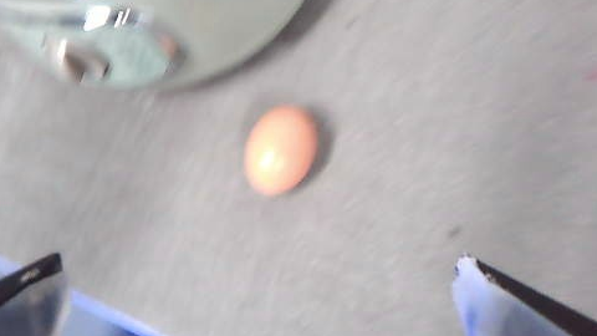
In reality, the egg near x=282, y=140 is 5 centimetres wide.
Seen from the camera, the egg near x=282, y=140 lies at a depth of 35 centimetres.
